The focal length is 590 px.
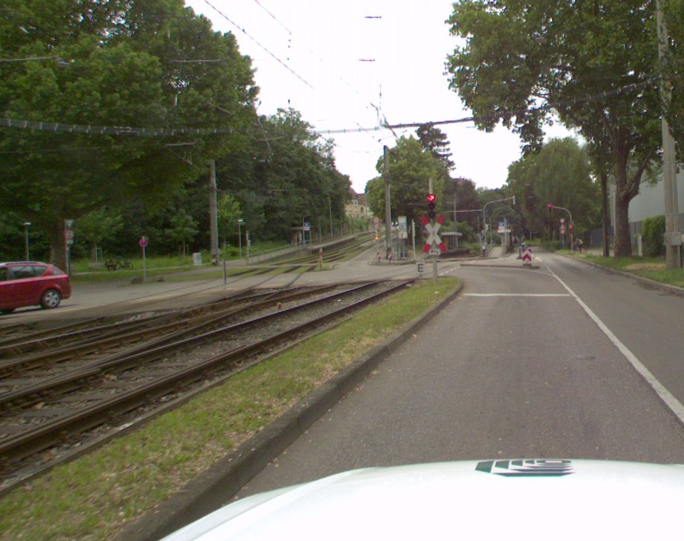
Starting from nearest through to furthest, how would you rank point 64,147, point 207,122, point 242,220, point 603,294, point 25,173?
point 603,294 < point 64,147 < point 25,173 < point 207,122 < point 242,220

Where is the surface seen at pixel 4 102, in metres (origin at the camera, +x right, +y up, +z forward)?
(-16.44, 8.73, 36.36)

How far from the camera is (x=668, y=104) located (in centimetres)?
1403

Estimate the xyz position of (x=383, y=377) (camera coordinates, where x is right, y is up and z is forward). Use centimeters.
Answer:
(51, -115, 657)

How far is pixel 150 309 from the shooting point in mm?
18347

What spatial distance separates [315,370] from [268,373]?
52 cm

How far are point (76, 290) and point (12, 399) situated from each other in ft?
51.3

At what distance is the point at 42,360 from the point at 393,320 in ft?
17.3

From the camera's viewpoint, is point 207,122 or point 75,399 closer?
point 75,399

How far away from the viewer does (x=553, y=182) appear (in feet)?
239

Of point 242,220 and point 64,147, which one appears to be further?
point 242,220

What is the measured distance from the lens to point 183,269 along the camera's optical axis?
2142 inches

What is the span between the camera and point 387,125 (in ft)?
73.8

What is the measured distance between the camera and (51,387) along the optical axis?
8128mm

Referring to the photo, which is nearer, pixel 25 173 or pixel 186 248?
pixel 25 173

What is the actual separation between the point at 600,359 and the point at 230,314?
11.3 m

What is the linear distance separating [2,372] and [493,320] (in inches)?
287

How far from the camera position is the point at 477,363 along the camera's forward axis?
23.0ft

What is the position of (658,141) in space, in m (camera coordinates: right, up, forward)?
(14.53, 5.86, 24.17)

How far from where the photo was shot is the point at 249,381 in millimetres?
6635

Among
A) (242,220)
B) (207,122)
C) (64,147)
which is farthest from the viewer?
(242,220)

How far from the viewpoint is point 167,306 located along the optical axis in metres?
19.1

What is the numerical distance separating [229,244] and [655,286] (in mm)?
63849
